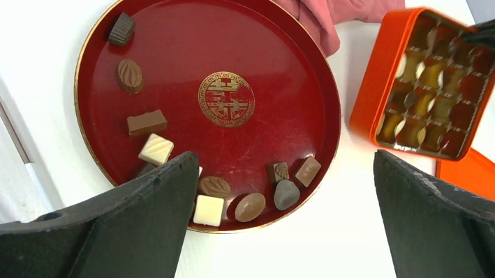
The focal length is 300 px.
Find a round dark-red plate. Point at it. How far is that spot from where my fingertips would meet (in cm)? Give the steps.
Where the fingertips would meet: pixel (284, 155), depth ≈ 14.9 cm
Round dark-red plate: pixel (217, 39), depth ≈ 37.5 cm
Ahead = object depth − fingertip depth = 37.5 − 14.9 = 22.6 cm
Right of the fingertips ≈ -8.7 cm
Down from the fingertips ≈ -11.6 cm
Distance = √(ahead² + right² + down²) = √(22.6² + (-8.7)² + (-11.6)²) = 26.9 cm
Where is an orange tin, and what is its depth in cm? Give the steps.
Location: (431, 75)
Edges: (405, 151), (450, 18)
Span in the image = √((450 − 405)² + (151 − 18)²) = 140 px
True span ≈ 18.4 cm
Distance from the camera = focal length × true span / span in the image = 300 × 18.4 / 140 = 39.4 cm
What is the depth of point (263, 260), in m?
0.333
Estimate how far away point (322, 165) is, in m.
0.381
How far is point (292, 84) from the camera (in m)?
0.412
